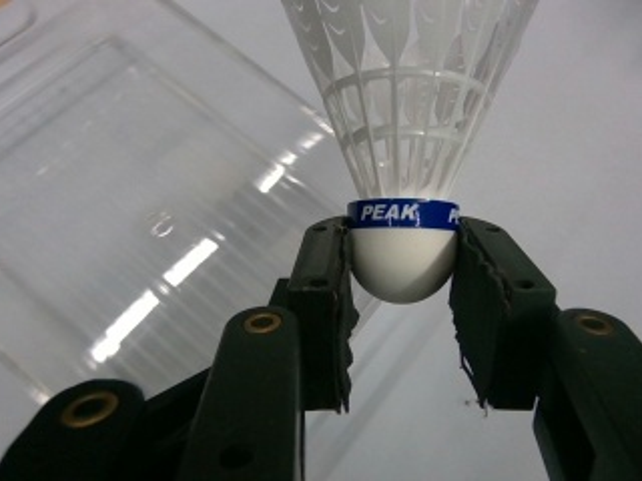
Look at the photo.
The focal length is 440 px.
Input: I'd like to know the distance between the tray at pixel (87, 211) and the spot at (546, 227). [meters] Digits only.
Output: 0.283
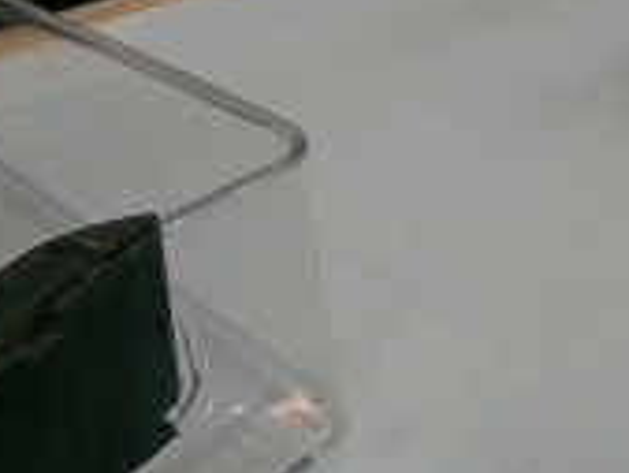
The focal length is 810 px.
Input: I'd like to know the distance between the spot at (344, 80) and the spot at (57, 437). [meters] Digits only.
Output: 0.304
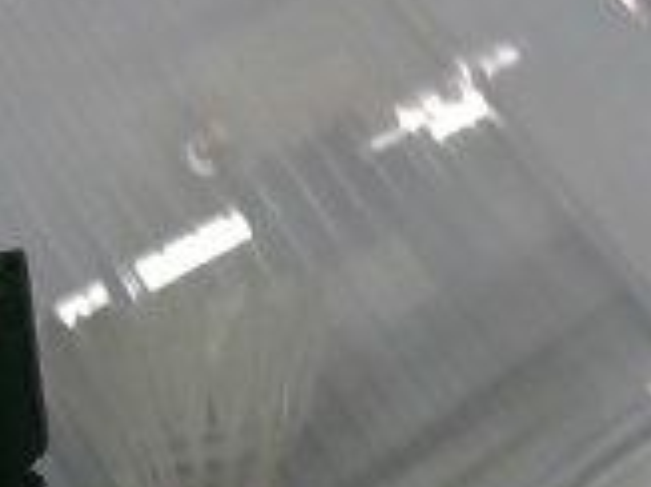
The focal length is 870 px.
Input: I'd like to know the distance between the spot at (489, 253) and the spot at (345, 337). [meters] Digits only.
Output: 0.045
